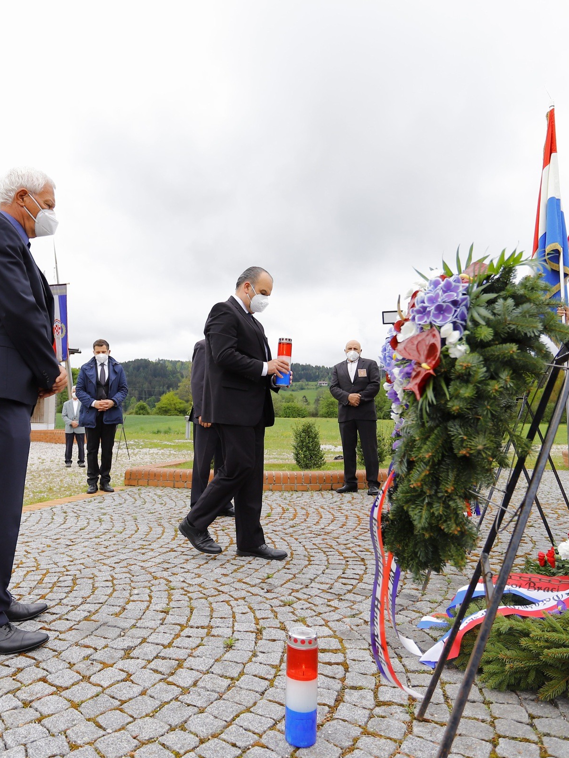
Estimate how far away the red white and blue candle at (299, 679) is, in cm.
184.7
